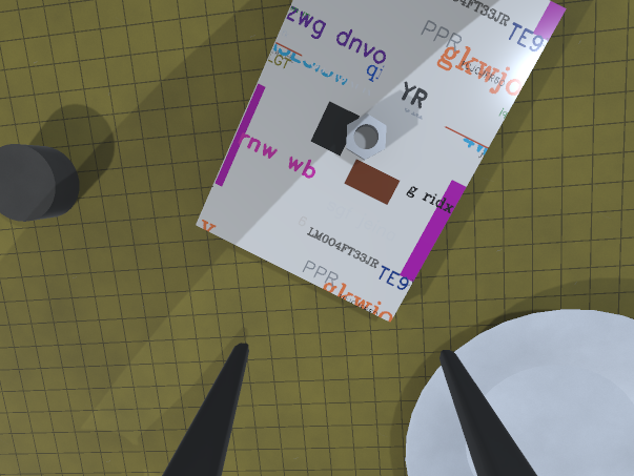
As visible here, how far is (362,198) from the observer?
275 mm

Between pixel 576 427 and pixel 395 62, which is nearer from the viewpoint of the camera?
pixel 395 62

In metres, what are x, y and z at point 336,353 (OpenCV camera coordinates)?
(0.016, 0.093, 0.315)

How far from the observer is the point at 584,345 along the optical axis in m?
0.29

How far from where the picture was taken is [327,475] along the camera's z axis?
33.4cm

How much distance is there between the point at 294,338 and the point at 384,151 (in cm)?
16.2

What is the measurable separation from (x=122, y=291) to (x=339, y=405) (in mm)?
202

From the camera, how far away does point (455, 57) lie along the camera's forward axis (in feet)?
0.84

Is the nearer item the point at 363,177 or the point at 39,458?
the point at 363,177

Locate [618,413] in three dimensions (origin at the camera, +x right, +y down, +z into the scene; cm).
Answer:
(23.2, 13.5, 29.9)

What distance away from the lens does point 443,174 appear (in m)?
0.27

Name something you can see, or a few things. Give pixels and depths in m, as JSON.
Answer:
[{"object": "cylinder", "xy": [31, 182], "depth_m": 0.284}, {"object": "book", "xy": [396, 75], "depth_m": 0.260}, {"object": "plate", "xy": [549, 401], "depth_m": 0.302}, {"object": "nut", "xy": [375, 127], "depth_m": 0.253}]

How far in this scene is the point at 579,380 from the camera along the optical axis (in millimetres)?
298

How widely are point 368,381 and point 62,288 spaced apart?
0.869 ft

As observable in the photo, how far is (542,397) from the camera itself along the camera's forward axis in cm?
30.2

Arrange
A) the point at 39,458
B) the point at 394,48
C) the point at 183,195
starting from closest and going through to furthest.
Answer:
the point at 394,48 < the point at 183,195 < the point at 39,458

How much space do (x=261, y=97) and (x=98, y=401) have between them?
293 millimetres

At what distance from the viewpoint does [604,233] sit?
0.925ft
